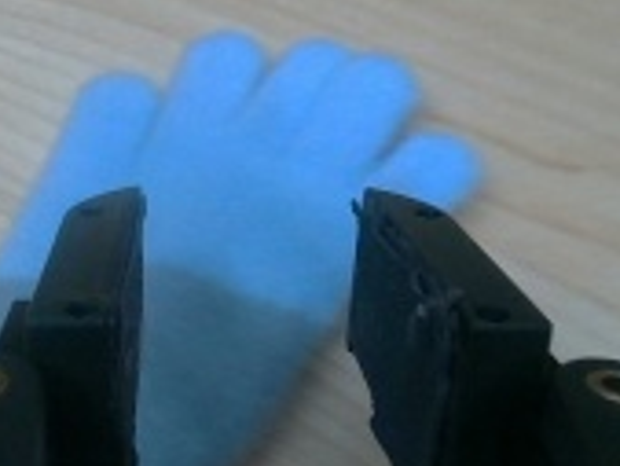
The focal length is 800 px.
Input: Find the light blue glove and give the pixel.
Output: (x=258, y=130)
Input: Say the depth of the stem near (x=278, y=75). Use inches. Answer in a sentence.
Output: I can't answer that: there isn't a stem in the photo.
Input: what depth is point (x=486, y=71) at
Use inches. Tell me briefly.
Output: Looks like 7.9 inches.
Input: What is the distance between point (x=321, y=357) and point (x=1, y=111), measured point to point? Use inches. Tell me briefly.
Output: Around 3.9 inches.
